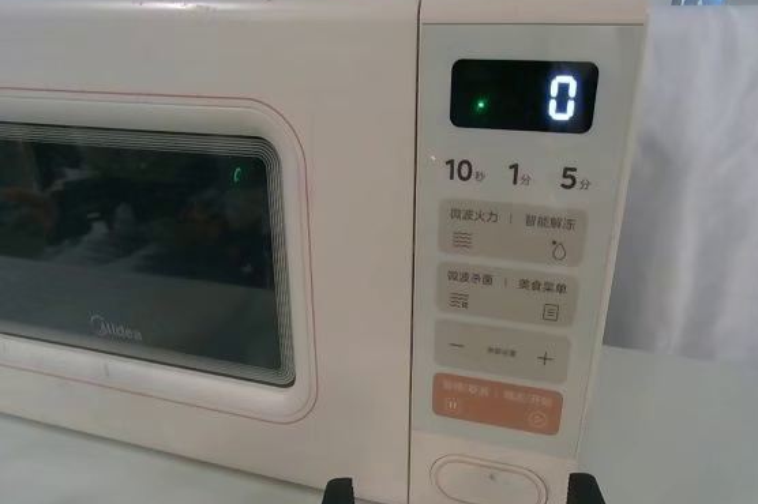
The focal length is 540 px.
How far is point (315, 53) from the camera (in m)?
0.210
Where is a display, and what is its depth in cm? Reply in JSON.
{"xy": [516, 96], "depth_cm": 19.6}
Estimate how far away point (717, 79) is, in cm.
48.5
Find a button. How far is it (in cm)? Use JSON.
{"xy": [473, 481], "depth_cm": 26.4}
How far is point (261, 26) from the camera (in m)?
0.211
